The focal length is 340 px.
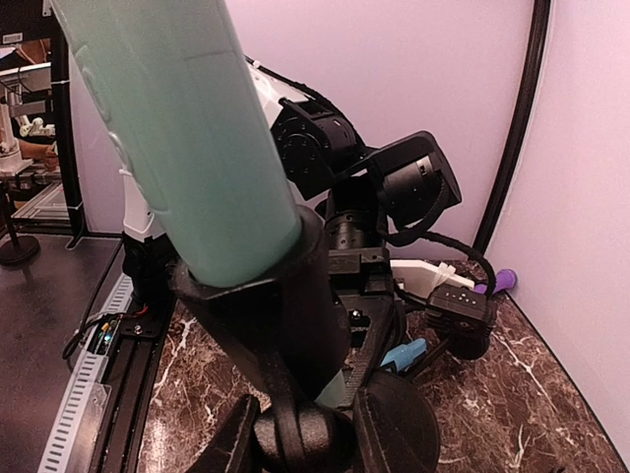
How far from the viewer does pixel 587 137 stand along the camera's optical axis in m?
0.477

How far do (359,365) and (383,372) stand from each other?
0.017m

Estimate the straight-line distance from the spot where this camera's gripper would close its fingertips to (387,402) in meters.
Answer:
0.116

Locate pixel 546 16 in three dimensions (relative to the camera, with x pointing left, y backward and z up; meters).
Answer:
(-0.548, -0.515, 0.502)

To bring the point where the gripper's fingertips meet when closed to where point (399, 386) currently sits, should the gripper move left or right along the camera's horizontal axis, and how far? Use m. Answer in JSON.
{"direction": "right", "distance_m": 0.058}

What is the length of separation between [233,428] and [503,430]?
0.495m

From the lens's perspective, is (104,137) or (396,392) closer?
(396,392)

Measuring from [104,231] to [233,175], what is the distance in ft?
2.568

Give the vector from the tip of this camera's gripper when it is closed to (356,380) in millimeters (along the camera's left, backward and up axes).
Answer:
(-32, -108, -40)

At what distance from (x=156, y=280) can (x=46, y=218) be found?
20.22 inches

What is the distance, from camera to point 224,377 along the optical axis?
17.12 inches

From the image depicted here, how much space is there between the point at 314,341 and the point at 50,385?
1.575ft

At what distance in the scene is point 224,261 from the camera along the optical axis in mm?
82

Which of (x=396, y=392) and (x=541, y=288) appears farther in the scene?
(x=541, y=288)

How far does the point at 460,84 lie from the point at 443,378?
0.583 meters

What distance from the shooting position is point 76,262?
594 millimetres

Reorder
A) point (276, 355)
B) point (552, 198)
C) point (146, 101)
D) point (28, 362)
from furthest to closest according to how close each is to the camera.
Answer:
point (552, 198) > point (28, 362) > point (276, 355) > point (146, 101)

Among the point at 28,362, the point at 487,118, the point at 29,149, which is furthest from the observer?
the point at 29,149

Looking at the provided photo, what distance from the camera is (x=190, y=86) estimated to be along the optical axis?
6.4 cm

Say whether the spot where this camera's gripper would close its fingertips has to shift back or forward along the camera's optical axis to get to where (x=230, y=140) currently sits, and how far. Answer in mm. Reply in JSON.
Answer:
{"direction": "back", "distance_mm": 21}

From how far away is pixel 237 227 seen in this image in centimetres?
8.0

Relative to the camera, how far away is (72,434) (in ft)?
0.990

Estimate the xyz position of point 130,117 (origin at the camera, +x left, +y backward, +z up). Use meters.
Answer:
(0.038, -0.063, 0.026)

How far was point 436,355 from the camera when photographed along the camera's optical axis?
46.4 centimetres

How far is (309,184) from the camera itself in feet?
0.940

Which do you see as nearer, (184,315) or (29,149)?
(184,315)

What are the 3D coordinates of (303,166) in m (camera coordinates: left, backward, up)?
(0.002, -0.280, 0.060)
